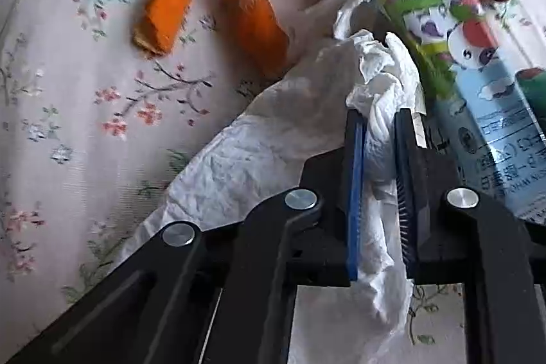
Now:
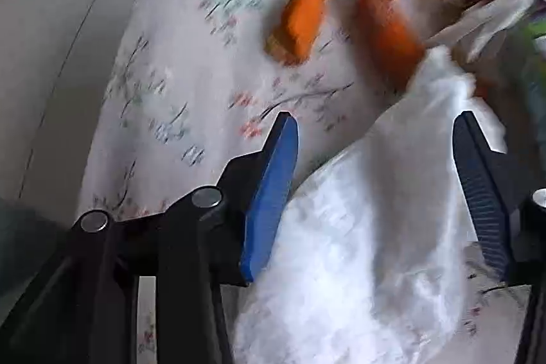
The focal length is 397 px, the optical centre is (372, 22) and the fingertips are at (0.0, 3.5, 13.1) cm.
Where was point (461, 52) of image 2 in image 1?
[329, 33]
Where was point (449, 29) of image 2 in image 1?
[309, 10]
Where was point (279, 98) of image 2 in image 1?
[141, 92]
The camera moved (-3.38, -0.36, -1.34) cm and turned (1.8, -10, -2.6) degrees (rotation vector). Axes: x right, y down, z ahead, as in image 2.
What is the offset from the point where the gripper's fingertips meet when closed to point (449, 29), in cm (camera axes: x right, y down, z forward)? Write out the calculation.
Same point in image 1: (309, 10)
Lens distortion: small
Corrected for the turn = (309, 10) rotated by (-1.8, 10, 2.6) degrees = (379, 21)
Shift in x = 379 - 449 = -70 px
Pixels from centre = 379 - 372 = 7 px
Depth = (focal length * move right - pixels from centre * move ahead) / shift = (397 * (-3.38) - 7 * (-1.34)) / (-70) = (-1341.86 - (-9.38)) / (-70) = -1332.48 / (-70) = 19.0 cm
Right of the camera = (x - centre x) * depth / focal length = (449 - 372) * 19.0 / 397 = 3.7 cm
Down from the camera = (y - centre y) * depth / focal length = (29 - 22) * 19.0 / 397 = 0.3 cm
From the fingertips = (right, down, depth) - fingertips = (3.7, 0.3, 19.0) - (0.0, 3.5, 13.1) = (3.7, -3.2, 5.9) cm
Would the fingertips close on that exact spot? no
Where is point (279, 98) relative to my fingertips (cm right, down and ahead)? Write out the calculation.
Same point in image 1: (141, 92)
Lens distortion: too large to triangulate
Estimated depth ≈ 18.8 cm
Right of the camera ≈ -4.6 cm
Down from the camera ≈ 3.7 cm
From the fingertips = (right, down, depth) - fingertips = (-4.6, 3.7, 18.8) - (0.0, 3.5, 13.1) = (-4.6, 0.2, 5.7) cm
Would the fingertips close on that exact spot? no
